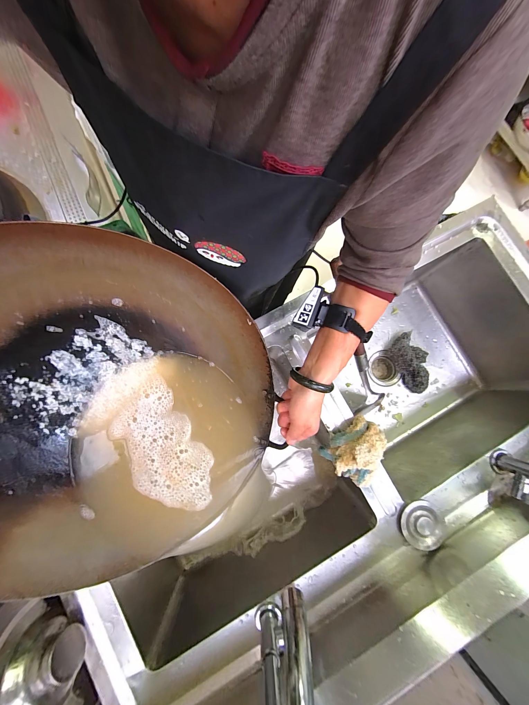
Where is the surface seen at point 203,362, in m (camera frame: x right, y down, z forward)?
(-0.113, 0.019, 0.455)

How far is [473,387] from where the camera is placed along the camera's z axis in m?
0.787

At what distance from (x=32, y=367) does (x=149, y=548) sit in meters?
0.343

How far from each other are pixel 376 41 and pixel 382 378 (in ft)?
2.712

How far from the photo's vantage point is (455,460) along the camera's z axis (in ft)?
1.896

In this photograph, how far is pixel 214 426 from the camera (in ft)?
1.437

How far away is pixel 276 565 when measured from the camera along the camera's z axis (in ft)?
1.999

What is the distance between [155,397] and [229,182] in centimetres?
36.4

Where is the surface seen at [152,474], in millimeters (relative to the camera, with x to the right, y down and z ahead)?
(-191, 208, 418)

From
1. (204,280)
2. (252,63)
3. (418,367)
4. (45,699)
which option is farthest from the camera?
(418,367)

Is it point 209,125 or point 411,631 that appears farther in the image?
point 411,631

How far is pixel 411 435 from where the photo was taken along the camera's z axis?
0.772m

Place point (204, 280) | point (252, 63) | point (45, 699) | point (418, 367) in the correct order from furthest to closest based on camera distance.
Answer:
point (418, 367), point (45, 699), point (204, 280), point (252, 63)

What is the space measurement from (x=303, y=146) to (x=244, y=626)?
70.2cm

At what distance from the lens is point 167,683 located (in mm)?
427

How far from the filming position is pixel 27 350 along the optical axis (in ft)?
1.161

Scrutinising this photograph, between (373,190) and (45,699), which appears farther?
(45,699)

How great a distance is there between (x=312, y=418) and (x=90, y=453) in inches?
15.69

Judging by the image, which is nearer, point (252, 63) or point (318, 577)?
point (252, 63)

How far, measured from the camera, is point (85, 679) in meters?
0.422

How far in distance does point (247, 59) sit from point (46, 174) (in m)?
0.767

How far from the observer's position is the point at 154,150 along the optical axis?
19.1 centimetres

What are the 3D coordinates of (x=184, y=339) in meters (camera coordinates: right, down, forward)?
(-0.143, -0.024, 0.439)
